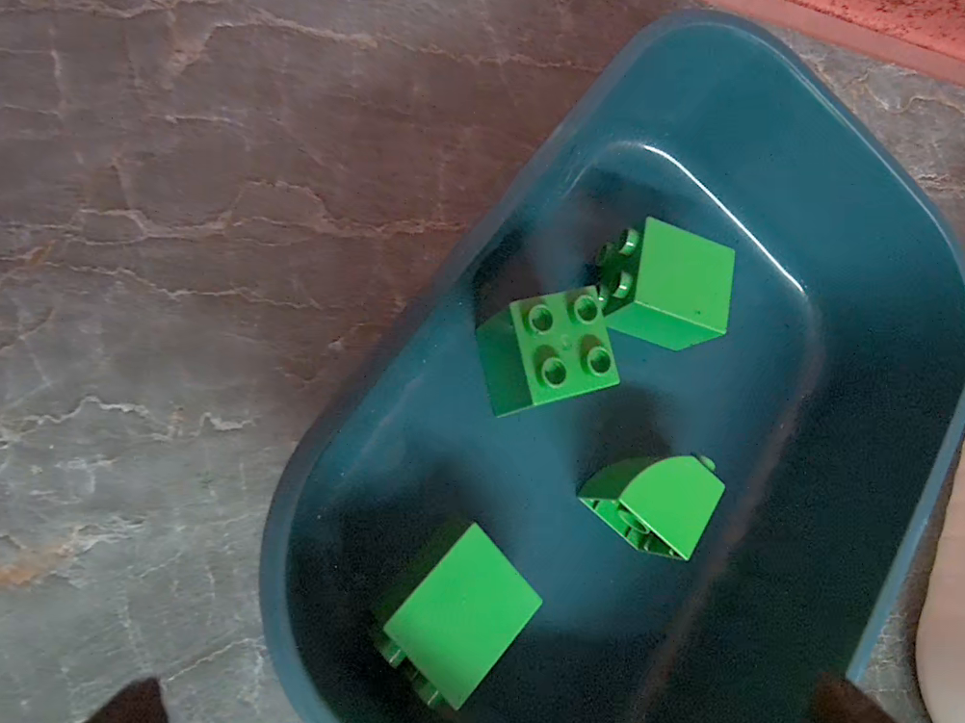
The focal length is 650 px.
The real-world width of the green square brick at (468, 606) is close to 4 centimeters.
